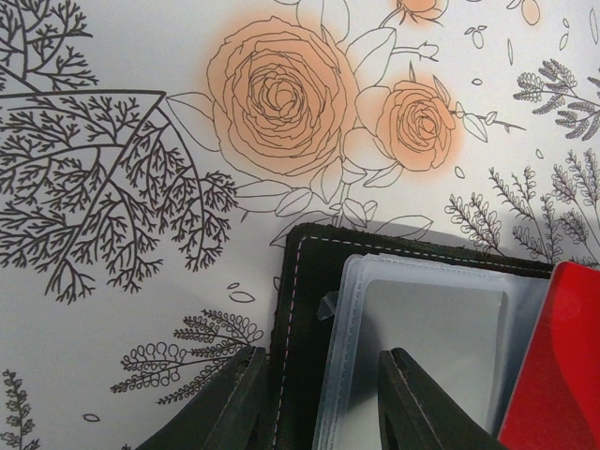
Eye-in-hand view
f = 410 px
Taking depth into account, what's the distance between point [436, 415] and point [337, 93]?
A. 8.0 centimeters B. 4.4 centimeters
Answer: A. 8.0 centimeters
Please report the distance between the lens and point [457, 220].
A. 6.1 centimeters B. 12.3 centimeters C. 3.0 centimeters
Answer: B. 12.3 centimeters
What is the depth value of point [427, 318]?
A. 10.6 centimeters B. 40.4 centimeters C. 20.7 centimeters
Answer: A. 10.6 centimeters
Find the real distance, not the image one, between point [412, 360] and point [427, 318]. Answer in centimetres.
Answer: 2.8 centimeters
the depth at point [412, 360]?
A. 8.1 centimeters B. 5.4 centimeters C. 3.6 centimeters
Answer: A. 8.1 centimeters
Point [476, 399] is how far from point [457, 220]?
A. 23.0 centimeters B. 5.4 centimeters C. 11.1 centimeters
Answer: B. 5.4 centimeters
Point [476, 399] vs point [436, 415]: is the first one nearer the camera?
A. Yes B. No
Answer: B. No
